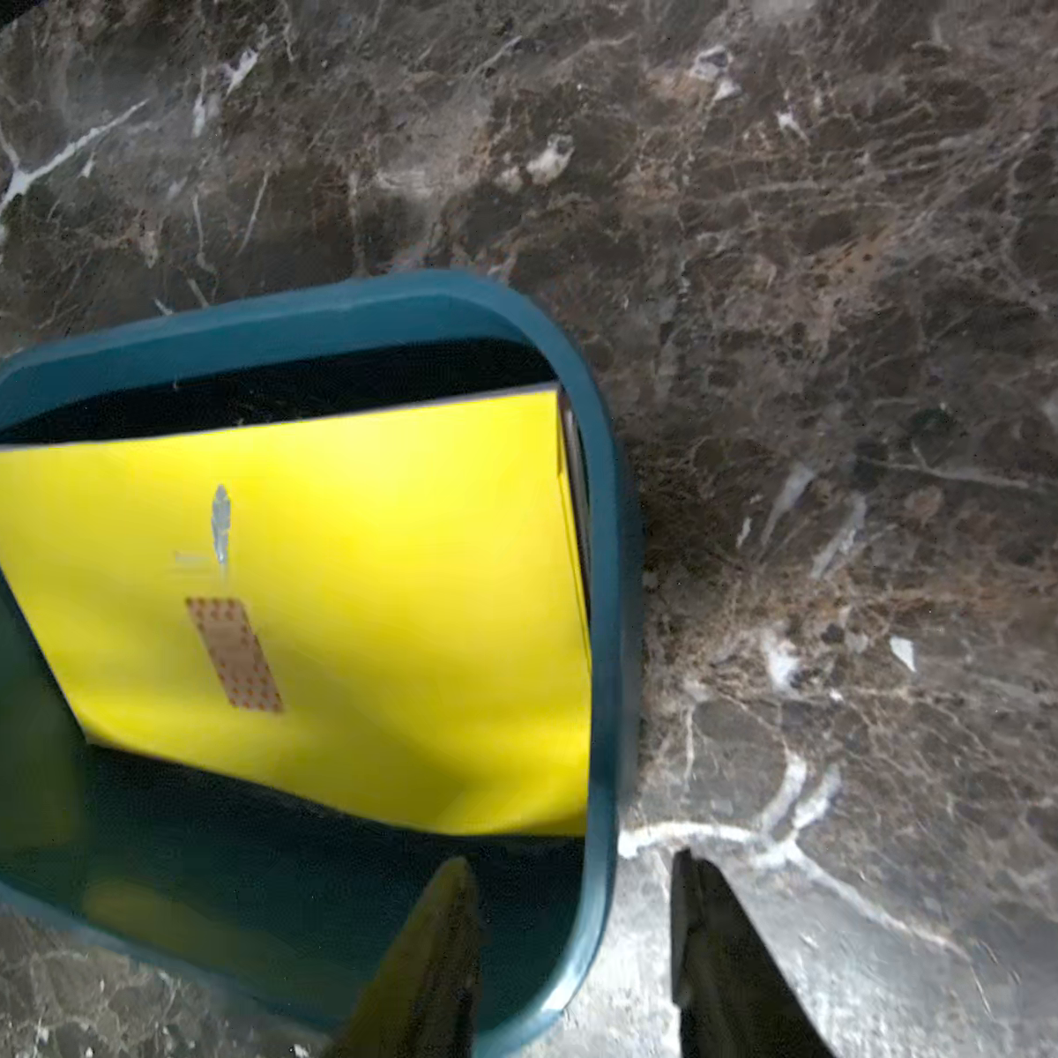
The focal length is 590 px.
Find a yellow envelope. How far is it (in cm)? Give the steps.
Location: (298, 597)
Edges: (254, 427), (295, 793)
Span in pixels = sqrt((295 - 254)**2 + (793 - 427)**2) = 368 px
Actual span ~ 11.1 cm
Depth = focal length * actual span / span in pixels = 590 * 11.1 / 368 = 17.8 cm
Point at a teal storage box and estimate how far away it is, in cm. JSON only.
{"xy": [86, 861], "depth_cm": 20.1}
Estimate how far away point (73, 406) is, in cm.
20.2
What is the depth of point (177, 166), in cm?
26.5
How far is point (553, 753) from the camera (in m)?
0.153
